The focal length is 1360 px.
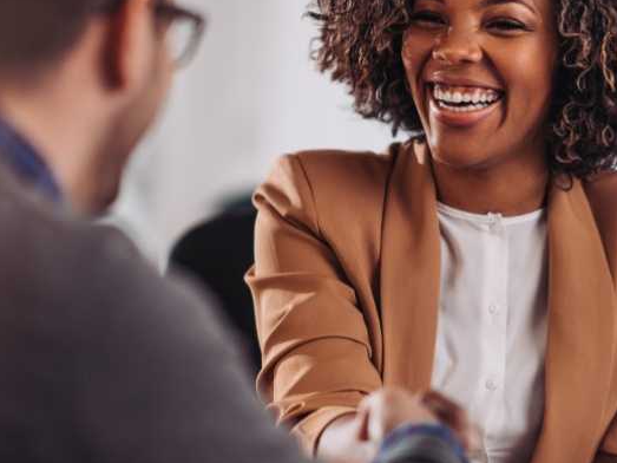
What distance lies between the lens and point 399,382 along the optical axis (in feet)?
5.18

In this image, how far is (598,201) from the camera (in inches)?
66.8

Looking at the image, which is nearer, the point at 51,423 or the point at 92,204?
the point at 51,423

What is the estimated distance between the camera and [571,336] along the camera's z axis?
156 centimetres

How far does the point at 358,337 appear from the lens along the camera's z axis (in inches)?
61.2

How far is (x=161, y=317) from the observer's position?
0.76m

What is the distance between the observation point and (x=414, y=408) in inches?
39.2

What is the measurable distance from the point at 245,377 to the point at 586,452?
819 millimetres

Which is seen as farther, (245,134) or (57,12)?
(245,134)

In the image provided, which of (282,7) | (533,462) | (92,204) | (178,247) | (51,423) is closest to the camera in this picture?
(51,423)

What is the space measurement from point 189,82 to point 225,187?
16.0 inches

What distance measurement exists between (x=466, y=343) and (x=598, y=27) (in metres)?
0.41

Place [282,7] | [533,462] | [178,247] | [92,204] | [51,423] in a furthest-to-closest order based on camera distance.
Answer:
[282,7] → [178,247] → [533,462] → [92,204] → [51,423]

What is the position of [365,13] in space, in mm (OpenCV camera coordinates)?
(71, -271, 1690)

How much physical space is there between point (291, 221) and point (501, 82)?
30cm

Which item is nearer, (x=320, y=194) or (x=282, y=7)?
(x=320, y=194)

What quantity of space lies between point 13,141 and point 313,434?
2.22 feet

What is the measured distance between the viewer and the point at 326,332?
154cm

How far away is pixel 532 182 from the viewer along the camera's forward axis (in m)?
1.71

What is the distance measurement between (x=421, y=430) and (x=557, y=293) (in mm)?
688

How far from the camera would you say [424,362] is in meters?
1.58

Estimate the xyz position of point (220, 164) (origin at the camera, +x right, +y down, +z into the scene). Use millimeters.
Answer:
(-328, -247, 5022)

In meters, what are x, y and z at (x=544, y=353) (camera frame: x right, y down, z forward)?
(0.28, 0.14, 1.61)
